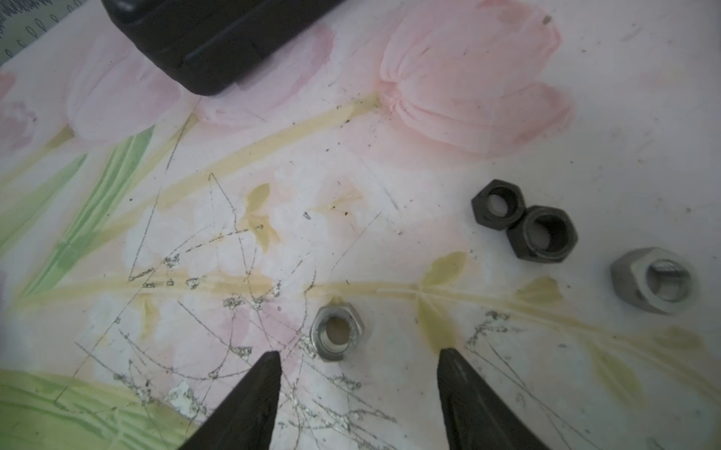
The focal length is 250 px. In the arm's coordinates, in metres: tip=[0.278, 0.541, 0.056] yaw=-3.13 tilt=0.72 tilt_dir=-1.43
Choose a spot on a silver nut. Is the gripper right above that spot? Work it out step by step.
Silver nut: pixel (338, 333)
Where the gripper would land: (365, 345)
Error right in the picture ≈ -0.013 m
Error up in the picture ≈ 0.006 m
Picture right, in the arm's axes = (cos(yaw), sin(yaw)) = (cos(-3.13), sin(-3.13)) = (-1.000, -0.012)
Picture up, in the arm's axes = (-sin(yaw), cos(yaw)) = (0.012, -1.000)
Move = error right × picture right + error up × picture up = -0.013 × (-1.000, -0.012) + 0.006 × (0.012, -1.000) = (0.013, -0.006) m
Goal = tip + move = (0.278, 0.541) + (0.013, -0.006) = (0.291, 0.535) m
Length of the move = √(0.013² + (-0.006)²) = 0.014 m
Lined up (within 0.02 m)? 0.014 < 0.02, so yes
